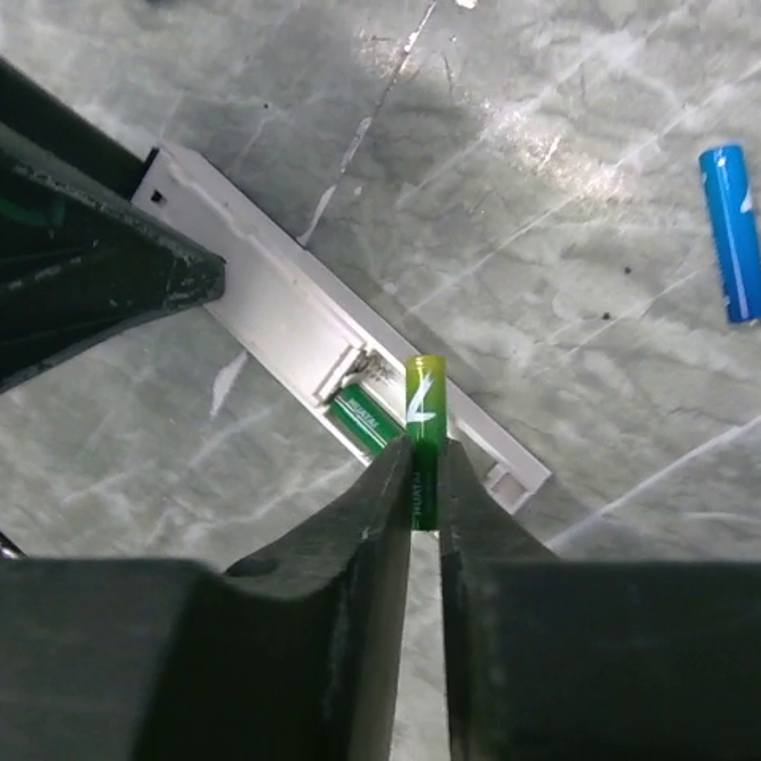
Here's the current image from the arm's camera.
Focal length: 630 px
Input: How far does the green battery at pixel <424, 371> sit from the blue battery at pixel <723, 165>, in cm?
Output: 8.7 cm
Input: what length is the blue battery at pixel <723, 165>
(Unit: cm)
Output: 4.2 cm
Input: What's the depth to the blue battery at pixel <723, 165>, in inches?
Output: 5.9 in
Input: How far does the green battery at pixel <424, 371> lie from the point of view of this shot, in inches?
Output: 5.7 in
